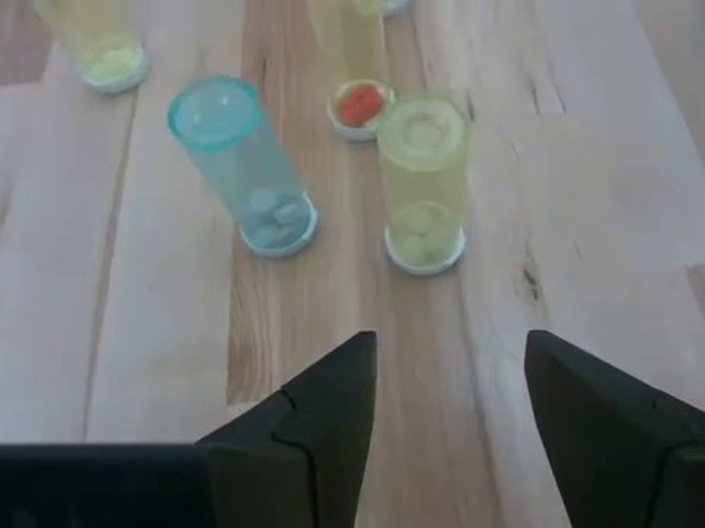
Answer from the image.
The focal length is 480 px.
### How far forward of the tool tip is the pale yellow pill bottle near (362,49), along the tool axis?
0.078m or so.

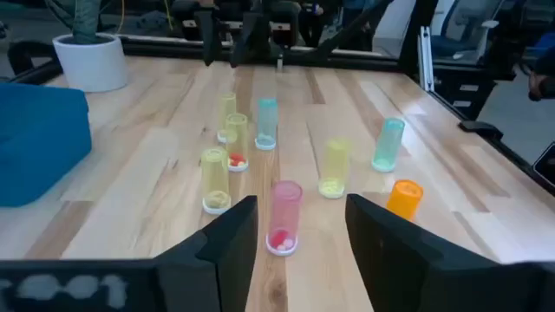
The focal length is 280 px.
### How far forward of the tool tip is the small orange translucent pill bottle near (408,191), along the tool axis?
0.097m or so.

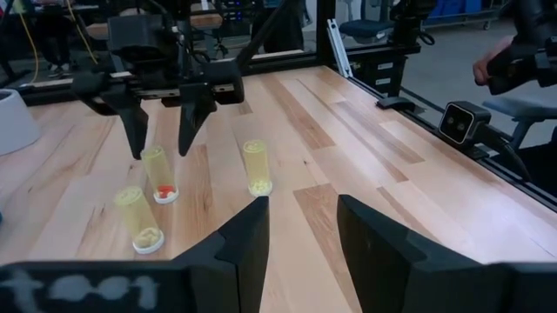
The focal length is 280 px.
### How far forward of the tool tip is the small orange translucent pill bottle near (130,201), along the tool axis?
0.107m or so.

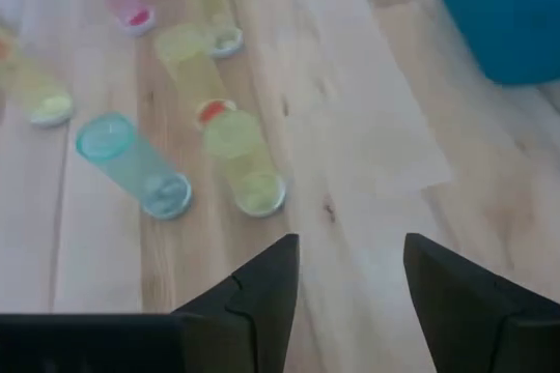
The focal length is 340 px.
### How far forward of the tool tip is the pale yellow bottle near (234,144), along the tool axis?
0.036m or so.

